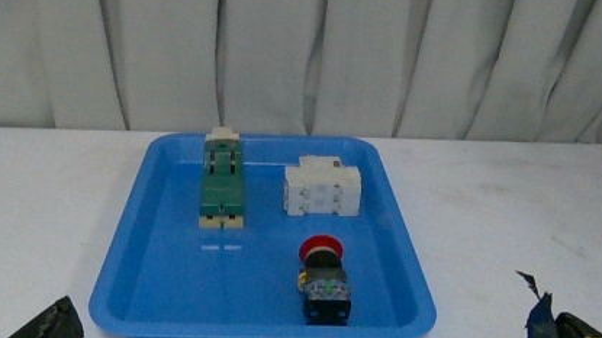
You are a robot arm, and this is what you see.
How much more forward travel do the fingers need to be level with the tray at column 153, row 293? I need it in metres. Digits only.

0.305

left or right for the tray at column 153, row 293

left

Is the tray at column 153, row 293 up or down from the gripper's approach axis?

down

